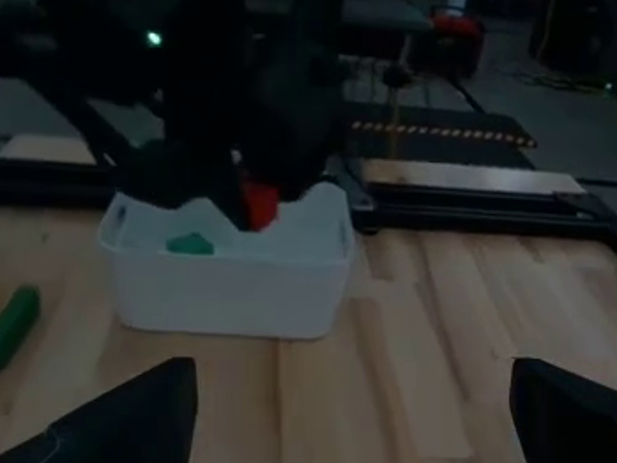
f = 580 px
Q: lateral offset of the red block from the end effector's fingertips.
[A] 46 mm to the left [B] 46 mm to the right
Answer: [A] 46 mm to the left
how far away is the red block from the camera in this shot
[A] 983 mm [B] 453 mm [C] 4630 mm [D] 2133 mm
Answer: [B] 453 mm
